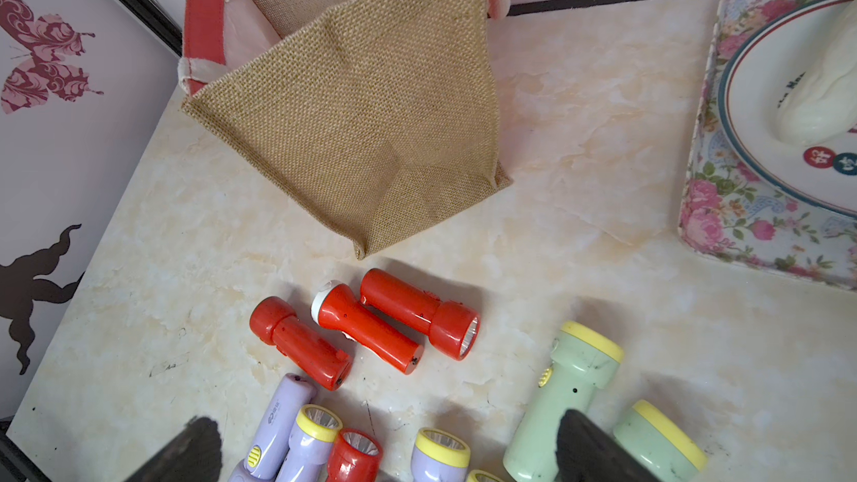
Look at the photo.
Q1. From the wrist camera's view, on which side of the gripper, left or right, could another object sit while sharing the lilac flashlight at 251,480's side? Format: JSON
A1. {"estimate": "left"}

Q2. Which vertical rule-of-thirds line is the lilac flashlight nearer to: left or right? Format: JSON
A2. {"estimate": "left"}

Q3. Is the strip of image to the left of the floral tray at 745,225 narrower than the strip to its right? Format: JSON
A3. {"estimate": "no"}

